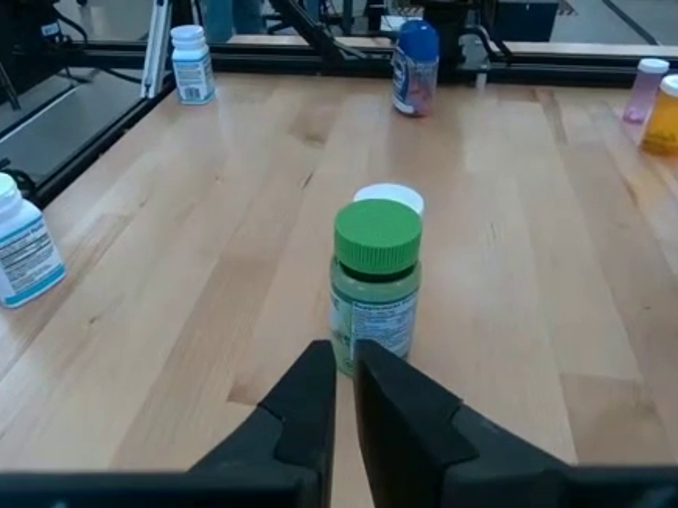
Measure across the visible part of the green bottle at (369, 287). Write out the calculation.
Real size ≈ 4.5 cm
Edge pixels: (329, 286), (418, 289)
Size in pixels = sqrt((418 - 329)^2 + (289 - 286)^2) = 89 px
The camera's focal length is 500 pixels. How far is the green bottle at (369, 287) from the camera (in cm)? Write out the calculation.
Depth = focal length * real size / size in pixels = 500 * 4.5 / 89 = 25.3 cm
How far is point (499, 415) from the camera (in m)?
0.28
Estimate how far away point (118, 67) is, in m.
0.76
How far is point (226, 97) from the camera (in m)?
0.65
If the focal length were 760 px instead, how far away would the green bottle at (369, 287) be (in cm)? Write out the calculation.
Depth = focal length * real size / size in pixels = 760 * 4.5 / 89 = 38.4 cm
